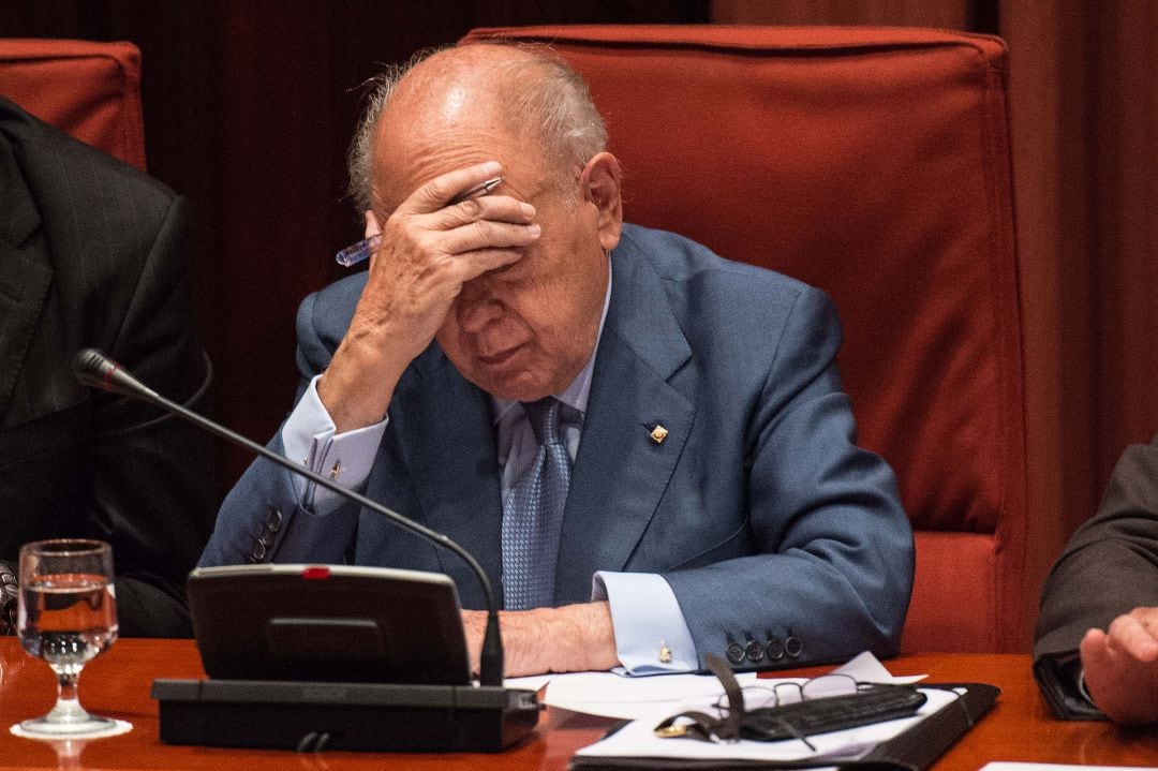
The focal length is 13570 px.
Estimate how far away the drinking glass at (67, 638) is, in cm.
1021.8
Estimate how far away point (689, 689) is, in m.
10.313
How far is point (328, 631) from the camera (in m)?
10.183
